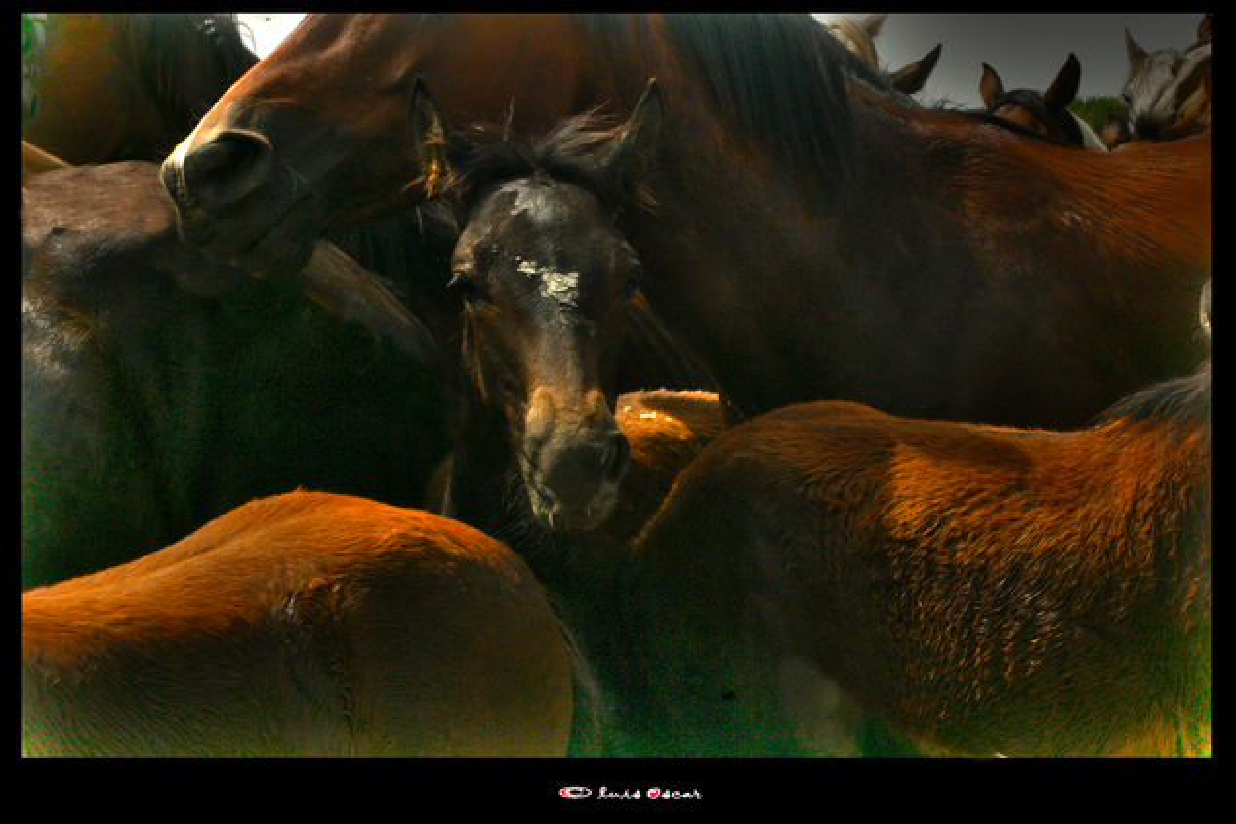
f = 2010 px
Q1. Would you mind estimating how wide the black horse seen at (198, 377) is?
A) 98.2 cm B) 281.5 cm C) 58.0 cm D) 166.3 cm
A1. C

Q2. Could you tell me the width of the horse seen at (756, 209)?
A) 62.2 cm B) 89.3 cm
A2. A

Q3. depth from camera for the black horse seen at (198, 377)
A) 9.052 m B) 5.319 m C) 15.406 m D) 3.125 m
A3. D

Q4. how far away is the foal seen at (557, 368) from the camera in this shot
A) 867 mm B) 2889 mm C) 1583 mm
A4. B

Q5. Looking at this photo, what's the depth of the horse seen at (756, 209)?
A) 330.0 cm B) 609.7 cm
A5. A

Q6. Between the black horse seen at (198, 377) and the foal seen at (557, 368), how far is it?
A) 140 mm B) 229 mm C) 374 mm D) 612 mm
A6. D

